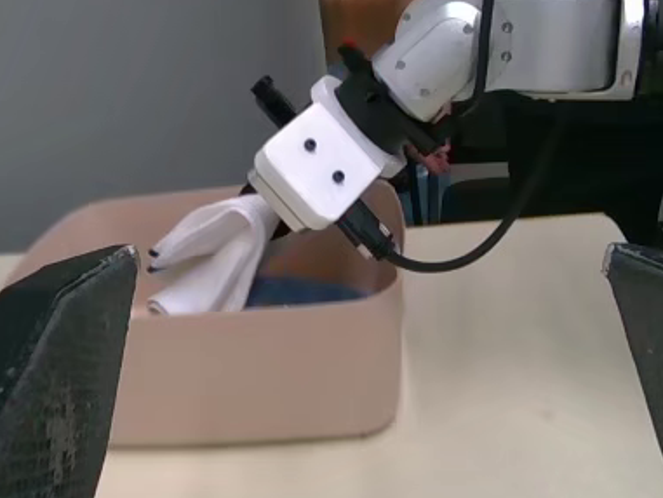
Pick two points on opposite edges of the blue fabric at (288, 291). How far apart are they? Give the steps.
Physical size ~ 6.3 cm
Opposite edges: (250, 294), (345, 287)
Size in the image = sqrt((345 - 250)**2 + (294 - 287)**2) = 95 px
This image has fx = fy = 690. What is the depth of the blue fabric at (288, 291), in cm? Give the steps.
Distance from the camera = focal length * physical size / size in the image = 690 * 6.3 / 95 = 45.8 cm
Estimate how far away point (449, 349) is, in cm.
44.7
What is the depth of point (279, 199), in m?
0.340
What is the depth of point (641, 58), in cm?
31.1
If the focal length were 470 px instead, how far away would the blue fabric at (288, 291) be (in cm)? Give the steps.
Distance from the camera = focal length * physical size / size in the image = 470 * 6.3 / 95 = 31.2 cm
